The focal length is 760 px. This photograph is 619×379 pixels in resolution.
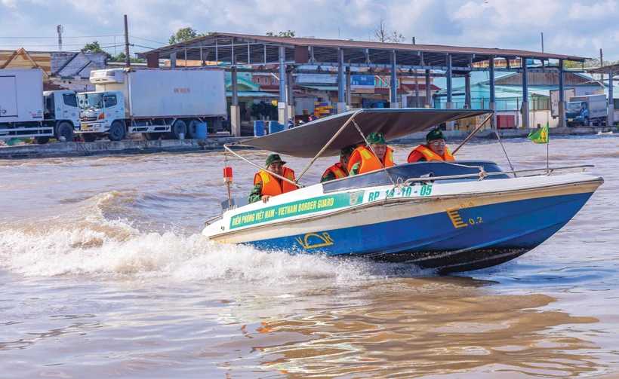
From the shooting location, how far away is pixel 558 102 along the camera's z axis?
48.7 metres

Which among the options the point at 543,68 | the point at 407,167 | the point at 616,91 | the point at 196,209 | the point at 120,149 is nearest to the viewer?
the point at 407,167

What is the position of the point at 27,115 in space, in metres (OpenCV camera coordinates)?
(-11.20, -2.94, 30.02)

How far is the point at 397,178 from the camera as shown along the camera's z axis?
7.41 m

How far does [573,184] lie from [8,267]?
687 centimetres

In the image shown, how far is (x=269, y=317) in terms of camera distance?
20.6 feet

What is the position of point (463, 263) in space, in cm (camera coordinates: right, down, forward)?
(158, 76, 779)

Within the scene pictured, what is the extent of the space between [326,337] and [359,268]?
245 cm

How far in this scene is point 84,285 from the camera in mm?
8141

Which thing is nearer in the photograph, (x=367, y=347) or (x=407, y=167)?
(x=367, y=347)

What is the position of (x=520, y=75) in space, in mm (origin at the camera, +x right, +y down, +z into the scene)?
(16533, -8932, 59219)

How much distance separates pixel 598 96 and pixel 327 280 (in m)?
46.5

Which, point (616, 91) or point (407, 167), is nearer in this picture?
point (407, 167)

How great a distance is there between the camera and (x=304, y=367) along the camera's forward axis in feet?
15.9

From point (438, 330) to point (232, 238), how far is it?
3891 millimetres

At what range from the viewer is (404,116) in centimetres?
833

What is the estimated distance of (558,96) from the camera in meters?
49.5

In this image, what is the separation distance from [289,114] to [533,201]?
31164mm

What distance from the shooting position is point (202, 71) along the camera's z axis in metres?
34.7

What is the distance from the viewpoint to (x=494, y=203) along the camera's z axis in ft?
23.0

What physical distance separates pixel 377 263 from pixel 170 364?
3377 mm

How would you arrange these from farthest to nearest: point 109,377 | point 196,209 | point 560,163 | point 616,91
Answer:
point 616,91, point 560,163, point 196,209, point 109,377

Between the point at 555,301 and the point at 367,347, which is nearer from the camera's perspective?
the point at 367,347
